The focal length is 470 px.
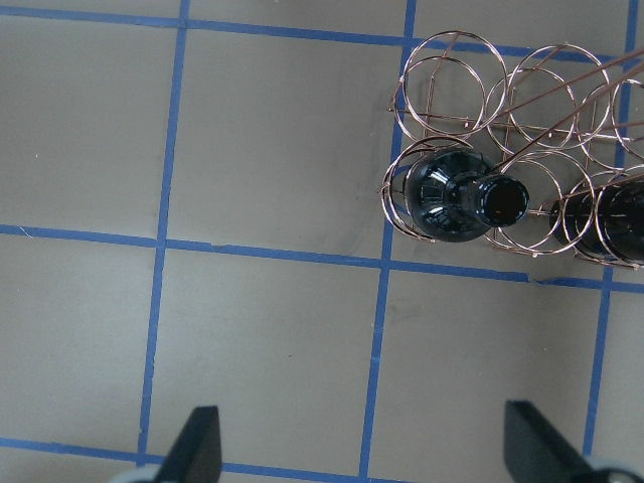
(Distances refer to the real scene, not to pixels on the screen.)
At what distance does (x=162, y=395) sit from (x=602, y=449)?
48.0cm

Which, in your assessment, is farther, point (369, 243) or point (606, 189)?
point (369, 243)

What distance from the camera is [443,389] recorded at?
50.4 centimetres

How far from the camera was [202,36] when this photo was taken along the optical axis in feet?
1.644

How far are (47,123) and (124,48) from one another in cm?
11.7

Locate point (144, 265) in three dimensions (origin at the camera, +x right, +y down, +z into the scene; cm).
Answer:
(-19.6, 2.6, 51.0)

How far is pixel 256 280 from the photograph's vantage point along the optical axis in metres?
0.506

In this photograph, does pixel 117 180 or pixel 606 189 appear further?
pixel 117 180

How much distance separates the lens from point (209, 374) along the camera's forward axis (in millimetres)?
510

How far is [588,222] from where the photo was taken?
16.12 inches

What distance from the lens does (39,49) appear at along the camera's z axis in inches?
19.93

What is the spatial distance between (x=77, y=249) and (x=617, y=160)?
58.8cm

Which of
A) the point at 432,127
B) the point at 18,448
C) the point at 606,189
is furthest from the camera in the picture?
the point at 18,448

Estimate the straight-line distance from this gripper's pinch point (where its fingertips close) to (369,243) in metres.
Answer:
0.349

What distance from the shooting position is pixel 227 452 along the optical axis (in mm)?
512

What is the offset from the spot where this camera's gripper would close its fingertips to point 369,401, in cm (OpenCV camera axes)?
(3.8, 11.6, 34.6)

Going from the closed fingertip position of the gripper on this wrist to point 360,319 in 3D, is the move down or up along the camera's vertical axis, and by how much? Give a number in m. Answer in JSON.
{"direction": "down", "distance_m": 0.026}

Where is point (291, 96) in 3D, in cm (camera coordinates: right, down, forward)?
(-3.5, -15.5, 50.0)

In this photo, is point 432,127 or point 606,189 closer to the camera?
point 606,189

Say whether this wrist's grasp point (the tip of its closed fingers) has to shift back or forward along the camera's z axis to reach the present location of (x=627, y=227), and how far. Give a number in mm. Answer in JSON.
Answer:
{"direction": "forward", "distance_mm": 202}

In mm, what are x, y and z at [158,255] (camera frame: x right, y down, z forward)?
(-180, 15, 509)

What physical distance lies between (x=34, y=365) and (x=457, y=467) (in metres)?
0.477

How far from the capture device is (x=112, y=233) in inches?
20.08

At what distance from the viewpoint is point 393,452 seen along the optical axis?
0.507 meters

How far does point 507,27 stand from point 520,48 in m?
0.026

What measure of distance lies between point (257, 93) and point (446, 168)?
0.829 ft

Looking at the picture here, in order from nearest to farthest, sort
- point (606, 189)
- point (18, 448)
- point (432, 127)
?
1. point (606, 189)
2. point (432, 127)
3. point (18, 448)
